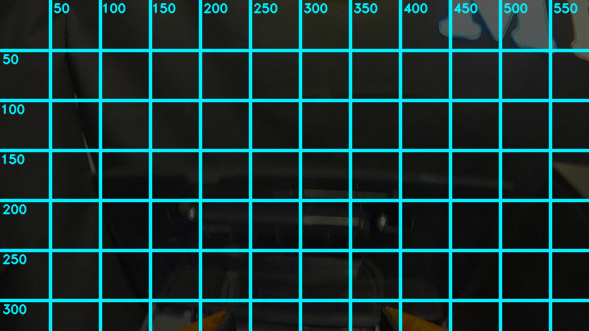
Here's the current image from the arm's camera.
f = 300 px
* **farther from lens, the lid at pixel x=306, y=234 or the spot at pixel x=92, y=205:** The spot at pixel x=92, y=205
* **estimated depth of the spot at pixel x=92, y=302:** 560 mm
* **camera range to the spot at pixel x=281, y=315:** 304 mm
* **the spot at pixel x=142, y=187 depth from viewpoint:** 234 mm
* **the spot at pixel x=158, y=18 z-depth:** 534 mm
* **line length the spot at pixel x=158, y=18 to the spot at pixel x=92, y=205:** 512 mm
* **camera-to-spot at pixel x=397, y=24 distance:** 611 mm
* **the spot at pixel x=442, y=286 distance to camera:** 256 mm
